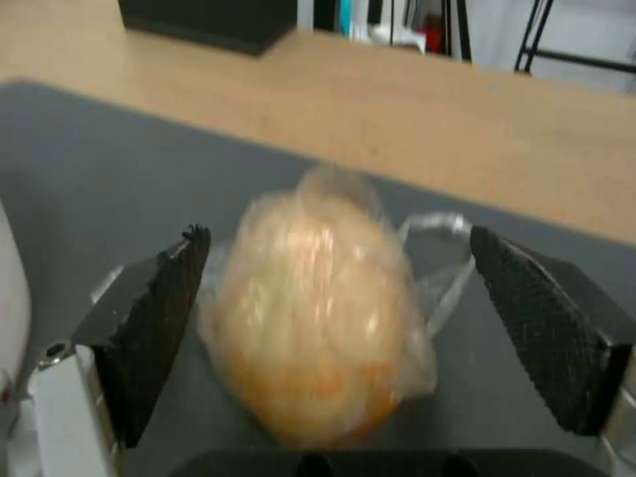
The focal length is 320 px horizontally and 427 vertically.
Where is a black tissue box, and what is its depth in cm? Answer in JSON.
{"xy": [244, 25], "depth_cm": 38.4}
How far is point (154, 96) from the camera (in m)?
0.32
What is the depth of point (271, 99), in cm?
32.4
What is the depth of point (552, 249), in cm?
20.6
